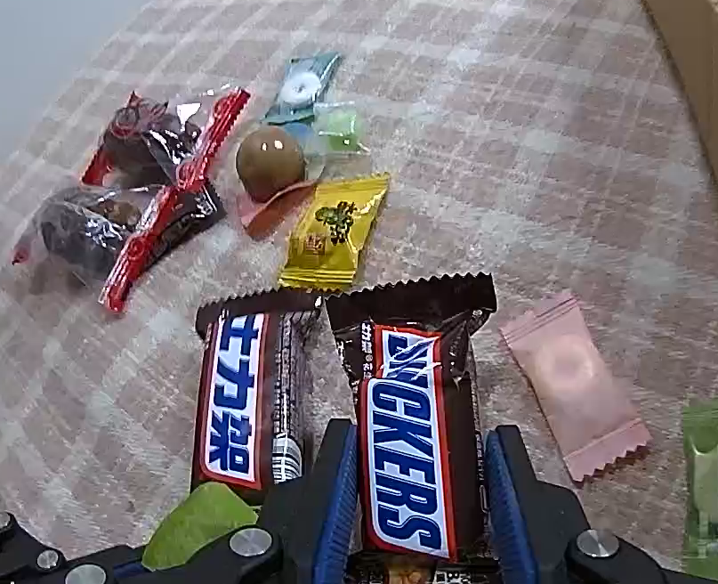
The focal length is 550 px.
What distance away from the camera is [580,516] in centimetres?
8.3

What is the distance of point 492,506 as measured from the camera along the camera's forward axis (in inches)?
3.97

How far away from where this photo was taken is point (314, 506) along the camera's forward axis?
0.09 m

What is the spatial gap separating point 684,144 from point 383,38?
0.14 m

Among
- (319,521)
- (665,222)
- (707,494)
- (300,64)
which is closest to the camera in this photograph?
(319,521)

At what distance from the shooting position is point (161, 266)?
8.31 inches

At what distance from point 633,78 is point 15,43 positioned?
404 mm

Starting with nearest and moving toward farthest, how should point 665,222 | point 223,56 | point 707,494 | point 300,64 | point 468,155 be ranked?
point 707,494 < point 665,222 < point 468,155 < point 300,64 < point 223,56

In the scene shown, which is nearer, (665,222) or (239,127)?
(665,222)

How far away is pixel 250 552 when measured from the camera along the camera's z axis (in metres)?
0.07

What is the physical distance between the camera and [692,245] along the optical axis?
139 millimetres

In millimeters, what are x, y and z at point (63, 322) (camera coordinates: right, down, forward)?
(-129, 13, 214)

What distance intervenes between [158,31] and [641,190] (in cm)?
33.0

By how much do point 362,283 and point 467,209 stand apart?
41mm

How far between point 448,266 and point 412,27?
0.14m

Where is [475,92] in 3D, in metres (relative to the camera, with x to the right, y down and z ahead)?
(0.044, -0.077, 0.199)

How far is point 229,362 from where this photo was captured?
148 mm

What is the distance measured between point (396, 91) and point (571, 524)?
0.18m

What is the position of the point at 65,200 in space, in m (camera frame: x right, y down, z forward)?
(-0.125, -0.038, 0.206)

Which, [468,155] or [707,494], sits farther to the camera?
[468,155]

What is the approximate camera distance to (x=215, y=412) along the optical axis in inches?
5.55

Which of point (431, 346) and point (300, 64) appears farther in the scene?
point (300, 64)

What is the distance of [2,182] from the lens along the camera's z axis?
0.32 metres
